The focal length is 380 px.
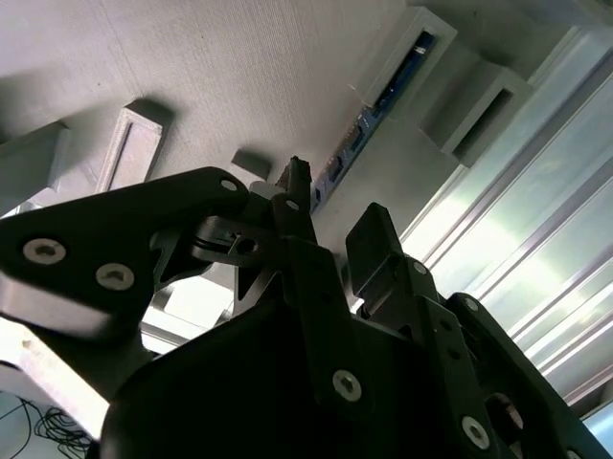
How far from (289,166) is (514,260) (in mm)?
141

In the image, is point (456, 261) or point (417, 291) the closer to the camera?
point (417, 291)

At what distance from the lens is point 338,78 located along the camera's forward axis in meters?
0.153

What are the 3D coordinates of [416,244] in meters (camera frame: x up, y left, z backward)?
(-0.009, -0.059, -0.201)

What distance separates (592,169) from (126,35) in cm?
21.3

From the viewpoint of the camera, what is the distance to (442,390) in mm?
73

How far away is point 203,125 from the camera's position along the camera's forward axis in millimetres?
163

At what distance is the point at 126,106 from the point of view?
0.149 metres

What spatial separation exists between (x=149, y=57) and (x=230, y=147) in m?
0.047

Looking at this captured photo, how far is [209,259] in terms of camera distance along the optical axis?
0.342 feet

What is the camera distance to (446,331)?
0.300 feet

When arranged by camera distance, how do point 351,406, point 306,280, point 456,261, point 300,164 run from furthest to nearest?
point 456,261 > point 300,164 > point 306,280 > point 351,406

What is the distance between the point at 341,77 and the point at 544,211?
0.124 meters

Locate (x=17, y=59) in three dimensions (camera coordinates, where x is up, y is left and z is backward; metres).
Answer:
(0.067, 0.116, -0.151)

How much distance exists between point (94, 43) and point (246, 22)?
6.1cm

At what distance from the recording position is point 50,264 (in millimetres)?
65

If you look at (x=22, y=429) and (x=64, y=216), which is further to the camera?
(x=22, y=429)

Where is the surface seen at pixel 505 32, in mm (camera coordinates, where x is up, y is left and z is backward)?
(75, -77, -145)

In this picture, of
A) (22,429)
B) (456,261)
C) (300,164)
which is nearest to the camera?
(300,164)

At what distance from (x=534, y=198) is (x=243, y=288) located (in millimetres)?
155

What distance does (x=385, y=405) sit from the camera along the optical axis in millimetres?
71

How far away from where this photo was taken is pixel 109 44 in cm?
14.7

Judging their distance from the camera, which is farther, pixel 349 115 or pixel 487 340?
pixel 349 115
